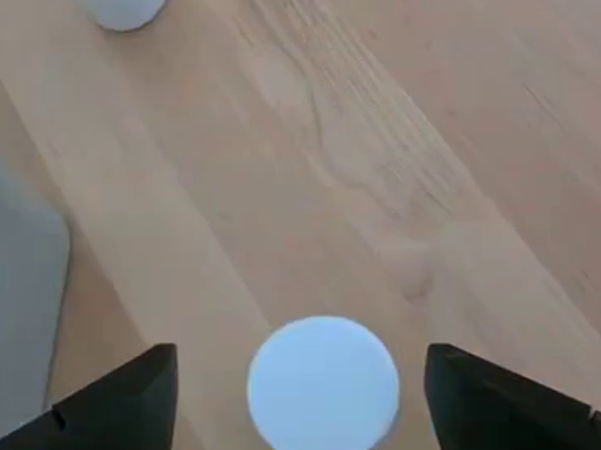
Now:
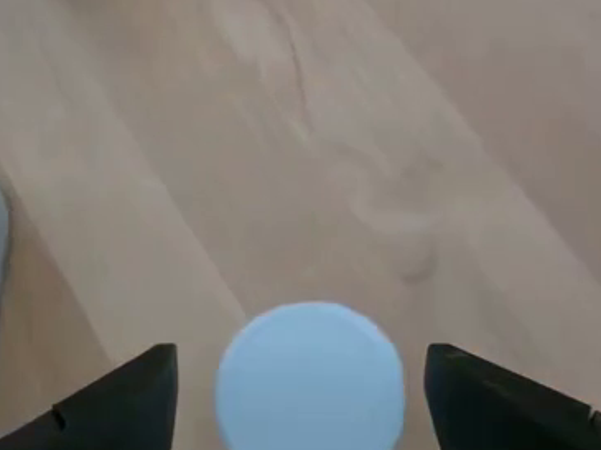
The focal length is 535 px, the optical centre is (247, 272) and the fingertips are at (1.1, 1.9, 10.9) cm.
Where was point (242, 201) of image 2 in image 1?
[267, 228]
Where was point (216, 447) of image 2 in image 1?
[246, 433]
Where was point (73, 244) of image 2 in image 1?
[122, 260]
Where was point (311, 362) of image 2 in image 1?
[325, 364]
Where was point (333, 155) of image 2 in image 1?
[345, 190]
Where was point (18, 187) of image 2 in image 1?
[76, 209]
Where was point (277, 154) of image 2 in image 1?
[297, 188]
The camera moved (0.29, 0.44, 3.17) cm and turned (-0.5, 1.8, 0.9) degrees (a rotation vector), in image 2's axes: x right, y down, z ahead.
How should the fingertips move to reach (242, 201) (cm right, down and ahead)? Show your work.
Match in image 1: (267, 228)
Lens distortion: small
Corrected for the turn = (267, 228) rotated by (0.5, -1.8, -0.9) degrees = (249, 223)
Parallax in y = 223 − 201 = 22 px
Pixels from centre = 223 − 272 = -49 px
Depth = (focal length × move down − pixels from centre × move ahead) / parallax = (535 × 0.44 − (-49) × 3.17) / 22 = (235.4 − (-155.33)) / 22 = 390.73 / 22 = 17.8 cm
Right of the camera = (x − centre x) × depth / focal length = (242 − 247) × 17.8 / 535 = -0.2 cm
Down from the camera = (y − centre y) × depth / focal length = (201 − 272) × 17.8 / 535 = -2.4 cm
Offset = (right, down, depth) − fingertips = (-0.2, -2.4, 17.8) − (1.1, 1.9, 10.9) = (-1.3, -4.3, 6.9) cm
Between the fingers? no
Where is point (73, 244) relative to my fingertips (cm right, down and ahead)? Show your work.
Match in image 1: (122, 260)
Lens distortion: small
Corrected for the turn = (122, 260) rotated by (0.5, -1.8, -0.9) degrees = (104, 257)
Parallax in x = 104 − 73 = 31 px
Pixels from centre = 104 − 247 = -143 px
Depth = (focal length × move right − pixels from centre × move ahead) / parallax = (535 × 0.29 − (-143) × 3.17) / 31 = (155.15 − (-453.31)) / 31 = 608.46 / 31 = 19.6 cm
Right of the camera = (x − centre x) × depth / focal length = (73 − 247) × 19.6 / 535 = -6.4 cm
Down from the camera = (y − centre y) × depth / focal length = (244 − 272) × 19.6 / 535 = -1.0 cm
Offset = (right, down, depth) − fingertips = (-6.4, -1.0, 19.6) − (1.1, 1.9, 10.9) = (-7.5, -2.9, 8.7) cm
Between the fingers? no
